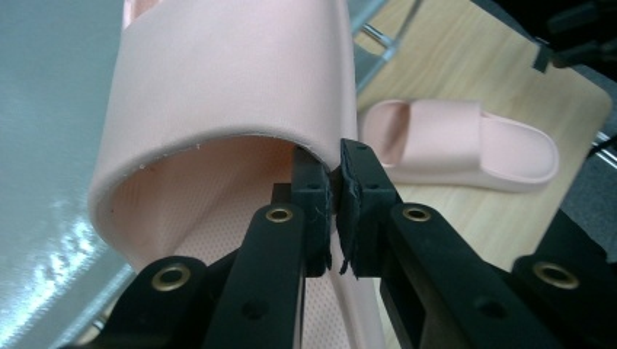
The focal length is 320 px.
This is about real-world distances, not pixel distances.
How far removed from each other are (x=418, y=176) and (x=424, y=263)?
1.068 ft

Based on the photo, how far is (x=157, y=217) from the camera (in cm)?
16.9

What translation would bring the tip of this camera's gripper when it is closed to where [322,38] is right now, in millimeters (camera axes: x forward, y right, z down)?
(30, 1, -55)

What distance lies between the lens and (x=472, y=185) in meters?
0.387

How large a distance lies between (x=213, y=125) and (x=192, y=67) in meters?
0.029

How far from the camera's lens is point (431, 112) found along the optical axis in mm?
346

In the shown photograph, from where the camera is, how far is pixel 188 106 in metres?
0.101

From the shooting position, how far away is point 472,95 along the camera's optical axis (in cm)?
43.2

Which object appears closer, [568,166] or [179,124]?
[179,124]

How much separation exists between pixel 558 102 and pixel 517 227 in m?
0.200

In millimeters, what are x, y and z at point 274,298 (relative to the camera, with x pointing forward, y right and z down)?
(54, -6, 21)

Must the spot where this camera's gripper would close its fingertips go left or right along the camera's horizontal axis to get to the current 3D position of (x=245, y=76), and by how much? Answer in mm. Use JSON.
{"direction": "left", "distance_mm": 26}

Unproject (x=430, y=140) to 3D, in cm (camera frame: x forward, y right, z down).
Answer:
(33.6, 12.9, -3.7)

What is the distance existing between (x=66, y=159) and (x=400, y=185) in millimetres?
381

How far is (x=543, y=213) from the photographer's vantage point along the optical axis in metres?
0.393

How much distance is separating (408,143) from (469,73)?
0.187m

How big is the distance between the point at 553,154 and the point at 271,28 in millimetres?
412

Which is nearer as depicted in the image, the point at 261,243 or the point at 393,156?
the point at 261,243

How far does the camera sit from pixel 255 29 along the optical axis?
117mm

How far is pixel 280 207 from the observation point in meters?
0.081

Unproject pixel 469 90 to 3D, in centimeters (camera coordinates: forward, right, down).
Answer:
(43.4, 22.2, -11.6)

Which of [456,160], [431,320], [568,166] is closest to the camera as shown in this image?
[431,320]

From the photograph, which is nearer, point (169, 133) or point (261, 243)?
point (261, 243)

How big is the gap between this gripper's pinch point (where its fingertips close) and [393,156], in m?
0.266

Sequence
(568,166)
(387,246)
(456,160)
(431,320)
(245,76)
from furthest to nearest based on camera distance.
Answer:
1. (568,166)
2. (456,160)
3. (245,76)
4. (387,246)
5. (431,320)

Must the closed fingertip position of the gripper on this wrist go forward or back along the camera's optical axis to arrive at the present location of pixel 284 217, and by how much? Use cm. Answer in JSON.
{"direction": "back", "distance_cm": 2.7}

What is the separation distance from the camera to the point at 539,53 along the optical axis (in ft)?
1.510
